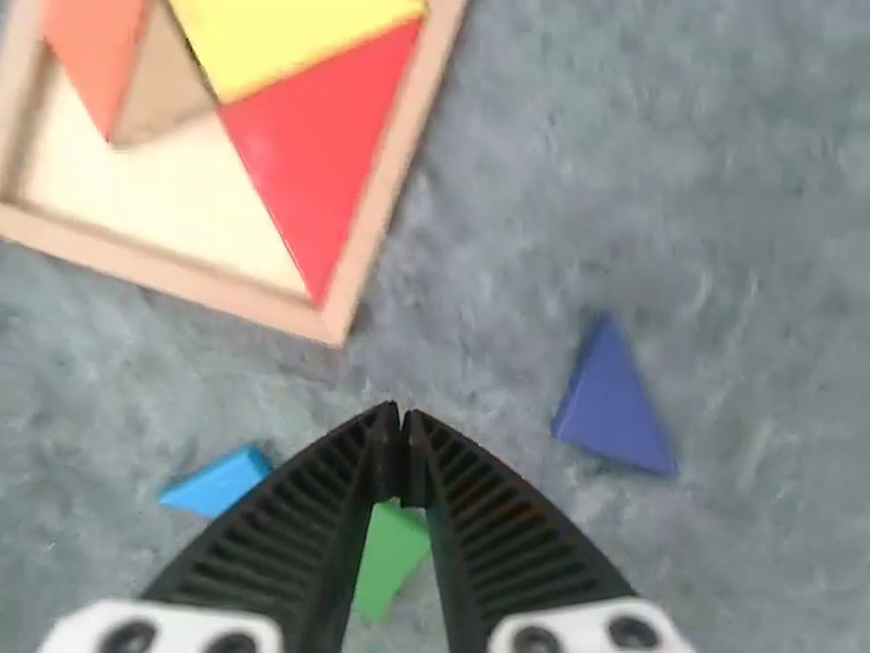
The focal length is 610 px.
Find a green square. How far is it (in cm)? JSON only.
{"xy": [397, 540], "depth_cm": 21.0}
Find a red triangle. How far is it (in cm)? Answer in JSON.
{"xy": [306, 132], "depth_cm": 18.7}
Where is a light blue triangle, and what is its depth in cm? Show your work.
Location: (212, 490)
Opposite edges: (181, 508), (268, 461)
Apparent size = √((268 - 181)² + (508 - 461)²) = 99 px
Actual size ≈ 3.1 cm
Depth = focal length × actual size / apparent size = 610 × 3.1 / 99 = 19.1 cm
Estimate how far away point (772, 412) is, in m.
0.222
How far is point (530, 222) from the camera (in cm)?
20.5
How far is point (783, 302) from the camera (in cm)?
21.6
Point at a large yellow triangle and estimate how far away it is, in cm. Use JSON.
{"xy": [249, 44], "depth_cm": 18.1}
